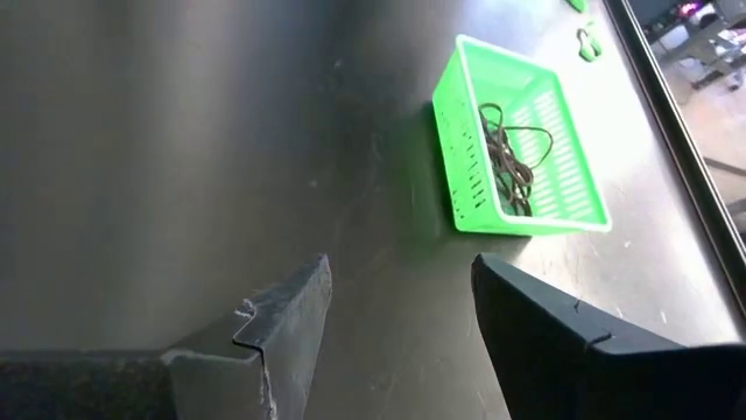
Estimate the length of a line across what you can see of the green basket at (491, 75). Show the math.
Physical size: about 11.4 cm
Edge pixels: (442, 149), (574, 125)
Size in pixels = sqrt((574 - 442)^2 + (149 - 125)^2) = 134 px
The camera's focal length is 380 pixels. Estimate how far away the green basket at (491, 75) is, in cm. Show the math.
Distance = focal length * physical size / size in pixels = 380 * 11.4 / 134 = 32.3 cm
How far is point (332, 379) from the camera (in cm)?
20.9
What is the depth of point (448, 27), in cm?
38.4
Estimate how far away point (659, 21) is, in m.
2.658
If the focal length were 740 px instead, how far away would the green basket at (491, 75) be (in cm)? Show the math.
Distance = focal length * physical size / size in pixels = 740 * 11.4 / 134 = 63.0 cm
